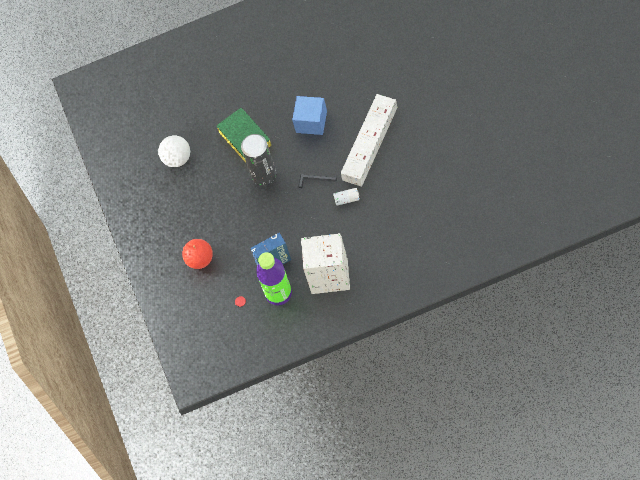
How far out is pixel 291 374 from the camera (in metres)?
4.048

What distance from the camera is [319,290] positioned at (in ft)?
11.299

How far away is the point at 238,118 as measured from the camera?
11.885 ft

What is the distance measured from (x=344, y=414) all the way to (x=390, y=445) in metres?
0.133

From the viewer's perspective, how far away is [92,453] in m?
3.378

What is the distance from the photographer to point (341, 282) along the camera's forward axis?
3416 mm

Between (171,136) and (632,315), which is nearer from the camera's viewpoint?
(171,136)

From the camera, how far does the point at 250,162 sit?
11.444 ft

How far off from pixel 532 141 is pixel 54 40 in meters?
1.552

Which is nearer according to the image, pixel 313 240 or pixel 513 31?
pixel 313 240

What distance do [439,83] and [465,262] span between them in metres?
0.421

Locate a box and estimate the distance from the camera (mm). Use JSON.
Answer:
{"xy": [273, 248], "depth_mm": 3421}

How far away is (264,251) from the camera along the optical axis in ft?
11.223

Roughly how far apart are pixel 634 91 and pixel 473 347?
0.780m

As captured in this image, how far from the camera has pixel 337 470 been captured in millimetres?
3932

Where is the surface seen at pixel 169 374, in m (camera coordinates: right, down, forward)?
(-0.300, 0.269, 3.423)

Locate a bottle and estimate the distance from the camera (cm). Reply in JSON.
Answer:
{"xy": [273, 279], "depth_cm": 335.2}

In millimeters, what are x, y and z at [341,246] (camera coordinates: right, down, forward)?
(42, 13, 3357)

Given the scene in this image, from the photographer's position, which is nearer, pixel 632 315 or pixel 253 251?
pixel 253 251
